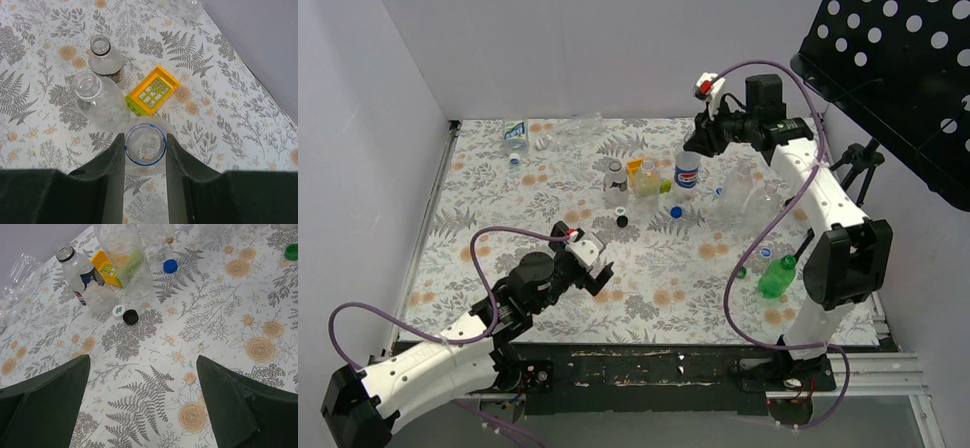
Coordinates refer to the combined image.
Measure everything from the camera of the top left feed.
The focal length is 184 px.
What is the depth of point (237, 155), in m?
0.392
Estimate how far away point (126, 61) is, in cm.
43.4
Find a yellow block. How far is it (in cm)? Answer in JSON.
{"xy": [153, 90], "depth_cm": 41.9}
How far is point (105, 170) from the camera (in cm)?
7.6
